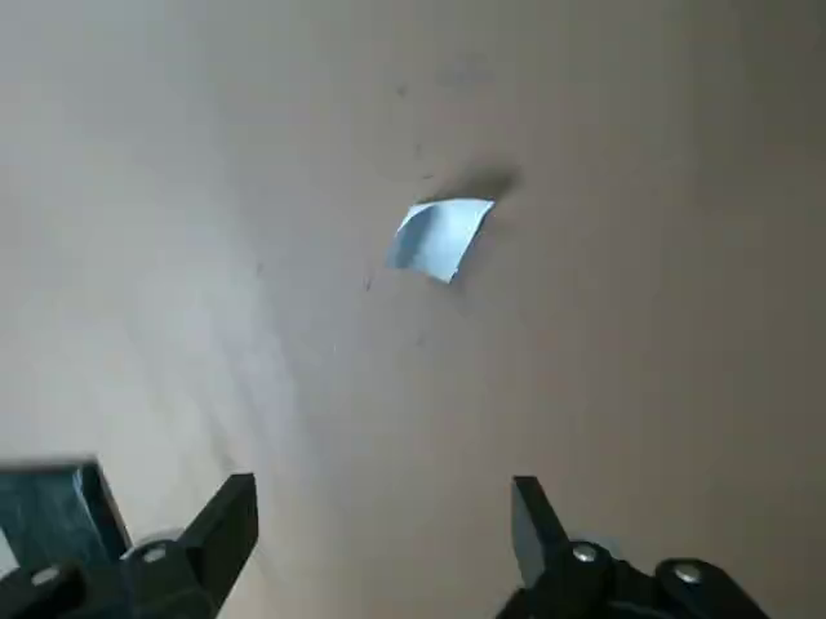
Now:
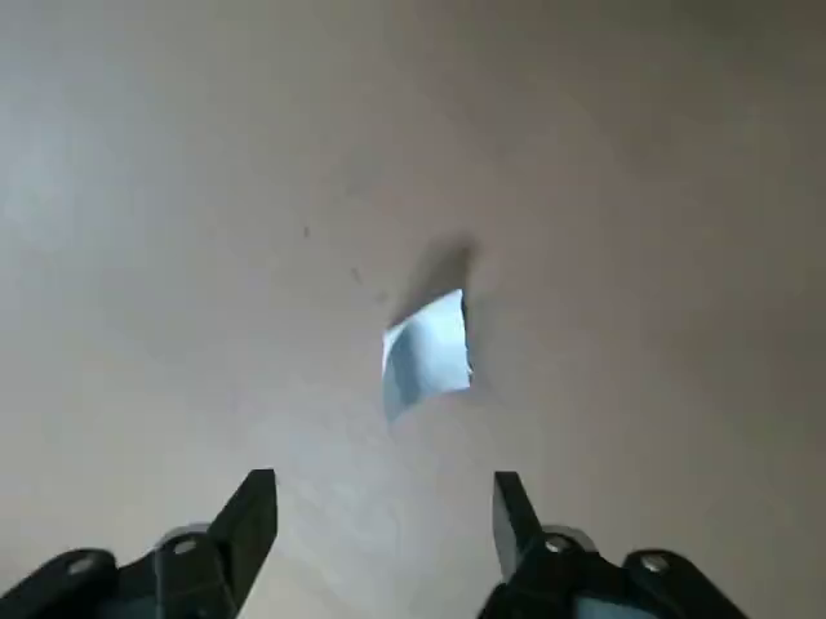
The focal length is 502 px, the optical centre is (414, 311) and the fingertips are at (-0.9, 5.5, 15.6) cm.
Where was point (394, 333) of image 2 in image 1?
[421, 207]
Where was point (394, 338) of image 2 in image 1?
[418, 210]
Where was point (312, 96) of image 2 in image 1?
out of view
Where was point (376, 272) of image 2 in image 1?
[433, 155]
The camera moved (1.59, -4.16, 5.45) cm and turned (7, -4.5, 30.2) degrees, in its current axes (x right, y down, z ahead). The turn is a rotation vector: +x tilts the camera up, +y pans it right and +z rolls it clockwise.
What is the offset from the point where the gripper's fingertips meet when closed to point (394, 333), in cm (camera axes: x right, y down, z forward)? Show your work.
In image 1: (421, 207)
Lens distortion: small
With the camera's turn undone = (421, 207) rotated by (-7, 4.5, -30.2) degrees = (422, 267)
Parallax in y = 267 − 333 = -66 px
Pixels from centre = 267 − 311 = -44 px
Depth = (focal length × move down − pixels from centre × move ahead) ÷ parallax = (502 × (-4.16) − (-44) × 5.45) ÷ (-66) = (-2088.32 − (-239.8)) ÷ (-66) = -1848.52 ÷ (-66) = 28.0 cm
Right of the camera = (x − centre x) × depth ÷ focal length = (394 − 414) × 28.0 ÷ 502 = -1.1 cm
Down from the camera = (y − centre y) × depth ÷ focal length = (333 − 311) × 28.0 ÷ 502 = 1.2 cm
Offset = (right, down, depth) − fingertips = (-1.1, 1.2, 28.0) − (-0.9, 5.5, 15.6) = (-0.2, -4.3, 12.4) cm
If I closed now, would that point be between the fingertips? no
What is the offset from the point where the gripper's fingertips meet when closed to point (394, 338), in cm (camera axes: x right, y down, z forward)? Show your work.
In image 1: (418, 210)
Lens distortion: small
With the camera's turn undone = (418, 210) rotated by (-7, 4.5, -30.2) degrees = (420, 271)
Parallax in y = 271 − 338 = -67 px
Pixels from centre = 271 − 311 = -40 px
Depth = (focal length × move down − pixels from centre × move ahead) ÷ parallax = (502 × (-4.16) − (-40) × 5.45) ÷ (-67) = (-2088.32 − (-218)) ÷ (-67) = -1870.32 ÷ (-67) = 27.9 cm
Right of the camera = (x − centre x) × depth ÷ focal length = (394 − 414) × 27.9 ÷ 502 = -1.1 cm
Down from the camera = (y − centre y) × depth ÷ focal length = (338 − 311) × 27.9 ÷ 502 = 1.5 cm
Offset = (right, down, depth) − fingertips = (-1.1, 1.5, 27.9) − (-0.9, 5.5, 15.6) = (-0.2, -4.0, 12.3) cm
If I closed now, would that point be between the fingertips? no
